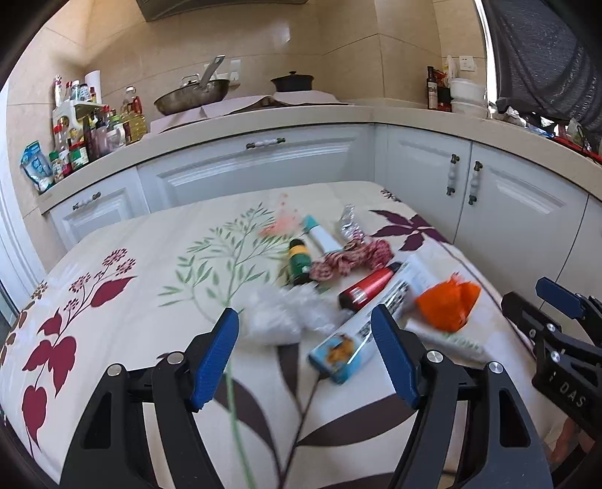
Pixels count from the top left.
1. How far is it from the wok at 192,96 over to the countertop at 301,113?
Roughly 40 centimetres.
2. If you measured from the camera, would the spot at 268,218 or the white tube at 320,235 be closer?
The white tube at 320,235.
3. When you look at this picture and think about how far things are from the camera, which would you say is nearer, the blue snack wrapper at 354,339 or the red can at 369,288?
The blue snack wrapper.
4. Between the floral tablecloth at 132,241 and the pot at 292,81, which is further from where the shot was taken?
The pot.
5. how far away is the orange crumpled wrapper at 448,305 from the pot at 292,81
Roughly 98 centimetres.
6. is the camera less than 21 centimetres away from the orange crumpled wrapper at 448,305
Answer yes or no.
Yes.
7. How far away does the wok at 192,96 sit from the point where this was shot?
Roughly 60 centimetres.
